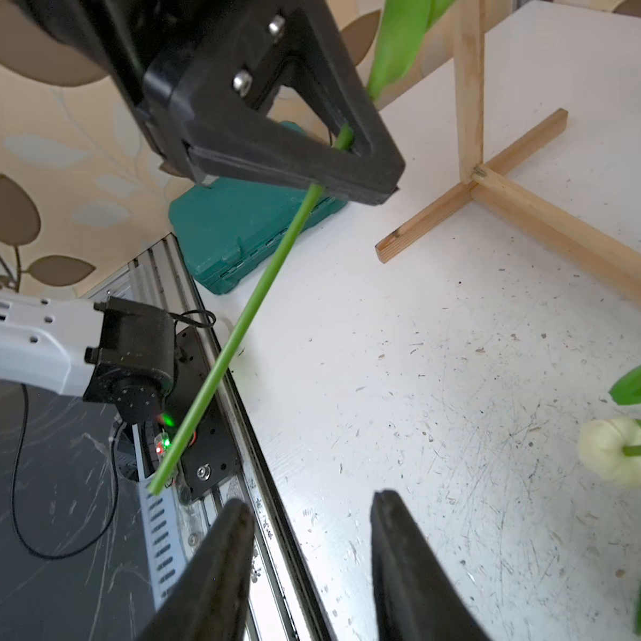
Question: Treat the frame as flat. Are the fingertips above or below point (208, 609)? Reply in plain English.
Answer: The fingertips appear above point (208, 609) in the frame.

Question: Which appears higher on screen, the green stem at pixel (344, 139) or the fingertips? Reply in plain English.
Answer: In the frame, the green stem at pixel (344, 139) appears higher than the fingertips.

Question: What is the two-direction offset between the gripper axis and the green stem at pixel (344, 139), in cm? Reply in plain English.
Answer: Aligning the claw with the green stem at pixel (344, 139) in the gripper's frame takes 1.4 cm right and 8.2 cm up.

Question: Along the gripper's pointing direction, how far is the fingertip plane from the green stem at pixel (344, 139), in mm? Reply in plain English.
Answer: The approach-axis offset between the TCP and the green stem at pixel (344, 139) is 85 mm.

